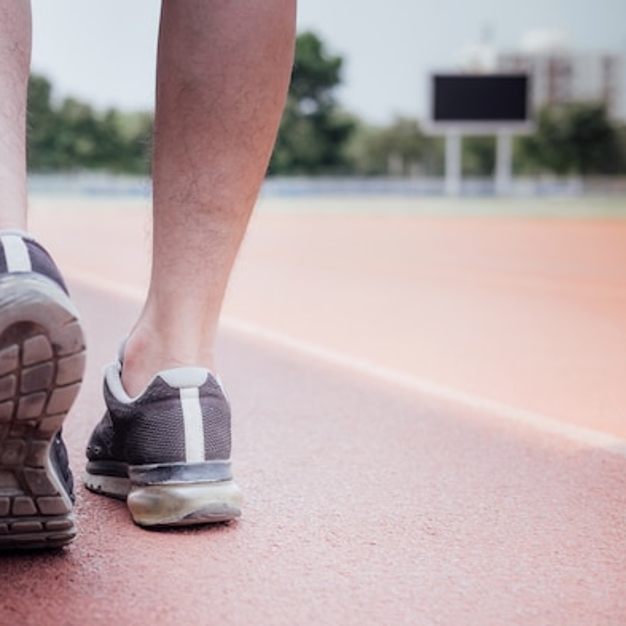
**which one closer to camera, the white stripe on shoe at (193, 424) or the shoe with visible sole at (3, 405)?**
Looking at the white stripe on shoe at (193, 424) and the shoe with visible sole at (3, 405), the camera sits closer to the shoe with visible sole.

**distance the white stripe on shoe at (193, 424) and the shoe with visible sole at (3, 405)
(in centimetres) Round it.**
From the white stripe on shoe at (193, 424) to the shoe with visible sole at (3, 405) it is 24cm.

